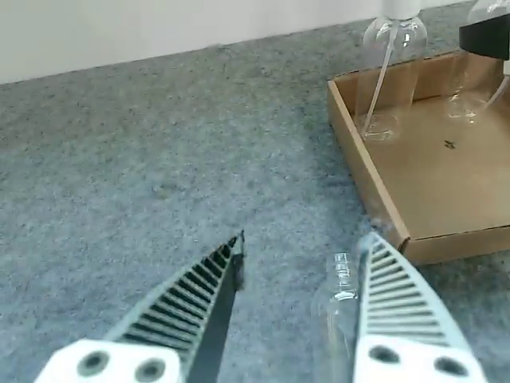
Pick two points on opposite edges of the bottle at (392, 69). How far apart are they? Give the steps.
Real size ~ 3.8 cm
Opposite edges: (364, 66), (418, 72)
Size in the image = sqrt((418 - 364)**2 + (72 - 66)**2) = 54 px
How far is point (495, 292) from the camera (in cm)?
21.7
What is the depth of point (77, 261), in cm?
27.2
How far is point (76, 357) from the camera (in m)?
0.075
